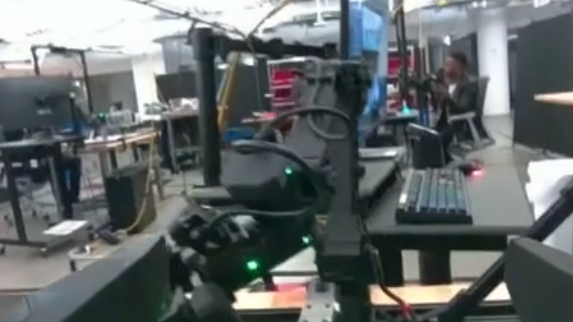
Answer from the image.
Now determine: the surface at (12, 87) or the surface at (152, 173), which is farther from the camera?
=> Of the two, the surface at (12, 87) and the surface at (152, 173), the farther is the surface at (152, 173).
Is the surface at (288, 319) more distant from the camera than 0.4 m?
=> yes
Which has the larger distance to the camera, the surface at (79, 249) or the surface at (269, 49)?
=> Of the surface at (79, 249) and the surface at (269, 49), the one sitting further away is the surface at (79, 249).
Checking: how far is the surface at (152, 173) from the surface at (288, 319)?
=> Between the surface at (152, 173) and the surface at (288, 319), the distance is 4.45 m.
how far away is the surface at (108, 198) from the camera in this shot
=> The estimated depth of the surface at (108, 198) from the camera is 4.51 m.
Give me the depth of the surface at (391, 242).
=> The surface at (391, 242) appears at a camera distance of 1.00 m.
